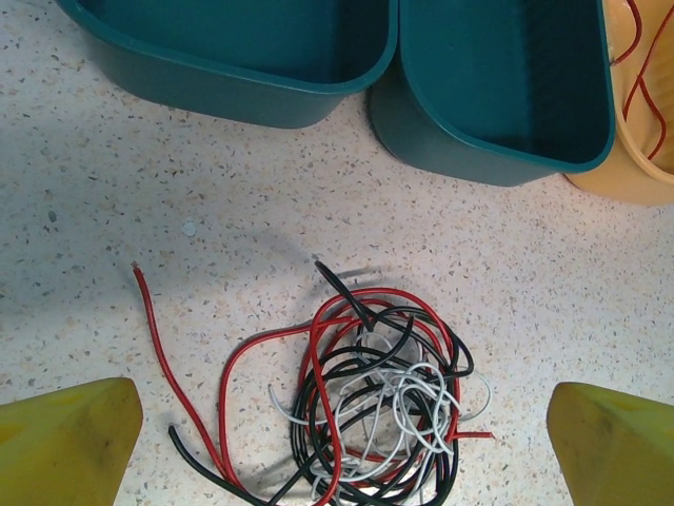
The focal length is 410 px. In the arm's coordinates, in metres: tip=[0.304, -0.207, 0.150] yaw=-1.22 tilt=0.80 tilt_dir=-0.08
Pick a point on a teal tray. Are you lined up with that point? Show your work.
Teal tray: at (263, 62)
Where the gripper would land, going straight down: (240, 373)
Gap right in the image ≈ 0.000 m
Gap up in the image ≈ 0.185 m
Image right, in the arm's axes = (cos(yaw), sin(yaw)) = (cos(-1.22), sin(-1.22)) = (0.344, -0.939)
Image up, in the arm's axes = (-sin(yaw), cos(yaw)) = (0.939, 0.344)
Move = gap right × image right + gap up × image up = 0.000 × (0.344, -0.939) + 0.185 × (0.939, 0.344) = (0.174, 0.064) m
Target = tip + move = (0.304, -0.207) + (0.174, 0.064) = (0.478, -0.143) m
Distance to move = √(0.174² + 0.064²) = 0.185 m
Lined up (within 0.02 m)? 0.185 ≥ 0.02, so no
